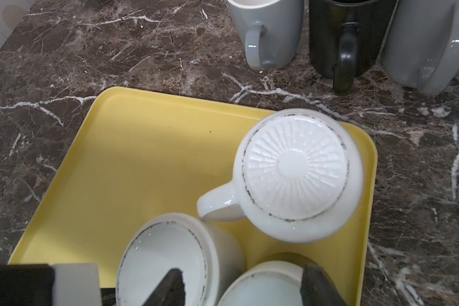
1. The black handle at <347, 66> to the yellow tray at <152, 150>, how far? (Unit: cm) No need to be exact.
24 cm
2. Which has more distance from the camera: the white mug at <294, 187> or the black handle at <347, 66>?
the black handle
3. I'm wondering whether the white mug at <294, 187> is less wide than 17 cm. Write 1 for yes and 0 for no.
1
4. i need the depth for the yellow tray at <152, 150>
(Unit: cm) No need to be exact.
31 cm
